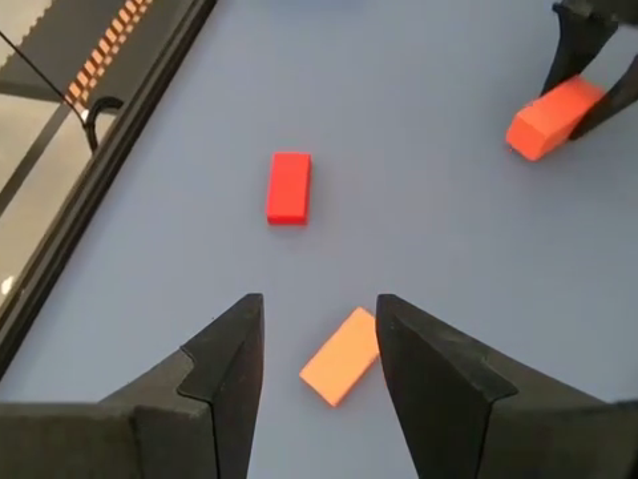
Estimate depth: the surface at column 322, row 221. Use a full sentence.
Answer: Seen from the camera, the surface at column 322, row 221 lies at a depth of 34 centimeters.
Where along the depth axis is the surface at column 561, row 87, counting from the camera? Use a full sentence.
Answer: Relative to the camera, the surface at column 561, row 87 sits at a depth of 34 centimeters.
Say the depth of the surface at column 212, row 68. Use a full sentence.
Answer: The surface at column 212, row 68 lies at roughly 43 centimeters from the camera.
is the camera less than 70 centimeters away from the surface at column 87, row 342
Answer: Yep
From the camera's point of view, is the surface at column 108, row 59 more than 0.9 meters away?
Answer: Yep
